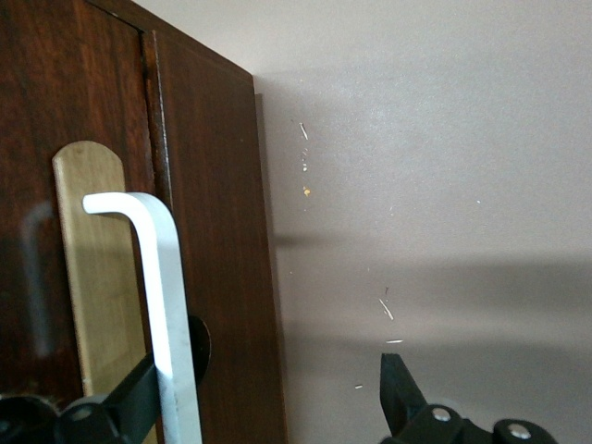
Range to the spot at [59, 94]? The camera is 12.8 cm from the spot at [59, 94].
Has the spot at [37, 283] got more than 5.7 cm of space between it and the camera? Yes
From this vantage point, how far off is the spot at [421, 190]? It's roughly 23.8 cm from the lens.
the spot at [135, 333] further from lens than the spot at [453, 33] No
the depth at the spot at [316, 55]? I'd estimate 25.4 cm.
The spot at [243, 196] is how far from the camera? Maybe 24.3 cm.
